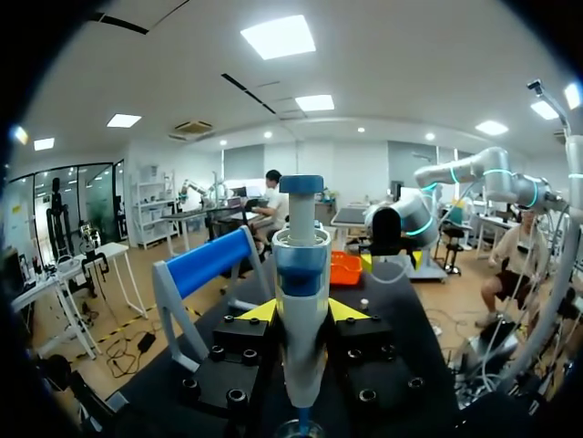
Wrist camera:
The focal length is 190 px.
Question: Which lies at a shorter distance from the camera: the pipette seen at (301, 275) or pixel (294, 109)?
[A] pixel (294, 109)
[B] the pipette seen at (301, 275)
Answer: [B] the pipette seen at (301, 275)

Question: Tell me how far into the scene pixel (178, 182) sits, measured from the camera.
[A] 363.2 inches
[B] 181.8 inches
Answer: [B] 181.8 inches

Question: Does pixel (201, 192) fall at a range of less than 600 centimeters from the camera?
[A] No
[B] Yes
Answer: [B] Yes

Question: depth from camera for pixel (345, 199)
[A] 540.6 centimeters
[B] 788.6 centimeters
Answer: [A] 540.6 centimeters

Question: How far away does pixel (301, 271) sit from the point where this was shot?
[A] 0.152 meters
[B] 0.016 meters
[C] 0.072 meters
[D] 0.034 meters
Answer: [C] 0.072 meters

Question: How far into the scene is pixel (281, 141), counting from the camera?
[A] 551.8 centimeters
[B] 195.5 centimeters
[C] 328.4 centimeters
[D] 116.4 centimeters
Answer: [A] 551.8 centimeters

